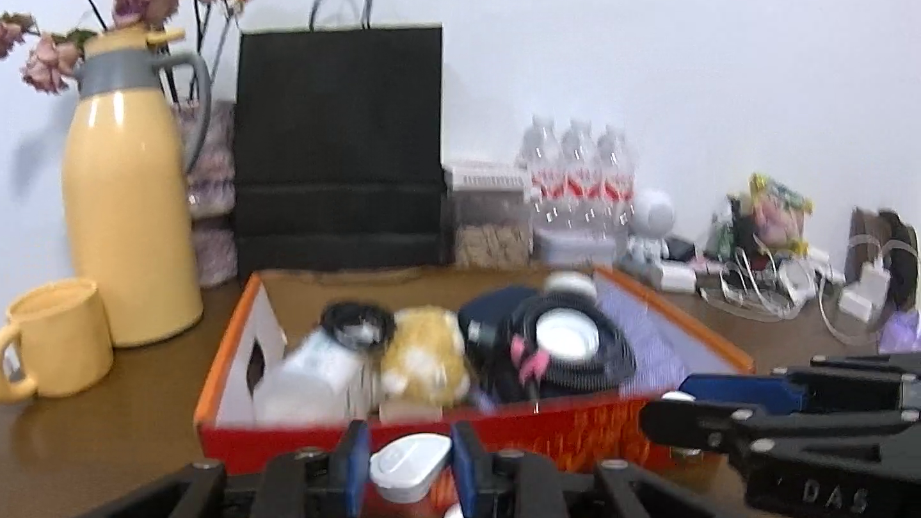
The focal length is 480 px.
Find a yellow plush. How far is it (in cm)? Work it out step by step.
Position in the image: (424, 358)
Edges: (383, 356), (464, 356)
Apparent span = 464 - 383 = 81 px
Real span ≈ 5.2 cm
Distance from the camera = focal length × real span / apparent span = 480 × 5.2 / 81 = 30.8 cm
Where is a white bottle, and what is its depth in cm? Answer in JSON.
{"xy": [306, 392], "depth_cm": 24.7}
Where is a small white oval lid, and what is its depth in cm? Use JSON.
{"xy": [409, 465], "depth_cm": 14.2}
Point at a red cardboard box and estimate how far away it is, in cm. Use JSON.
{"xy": [537, 427], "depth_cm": 22.1}
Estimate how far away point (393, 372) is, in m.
0.288
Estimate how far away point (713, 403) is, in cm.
14.4
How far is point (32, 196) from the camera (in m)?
0.589
